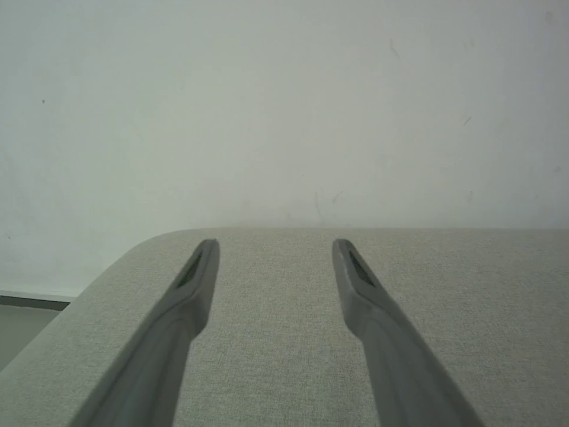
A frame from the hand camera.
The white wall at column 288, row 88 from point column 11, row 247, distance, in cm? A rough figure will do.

They're about 87 centimetres apart.

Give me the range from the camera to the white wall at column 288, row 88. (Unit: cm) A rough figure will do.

Somewhere near 45 centimetres.

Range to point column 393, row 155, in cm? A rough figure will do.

About 47 centimetres.

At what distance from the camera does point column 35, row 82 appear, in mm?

Somewhere near 511 millimetres.

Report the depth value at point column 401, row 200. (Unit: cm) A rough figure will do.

It's roughly 51 centimetres from the lens.

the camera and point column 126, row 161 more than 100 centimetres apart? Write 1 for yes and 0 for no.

0

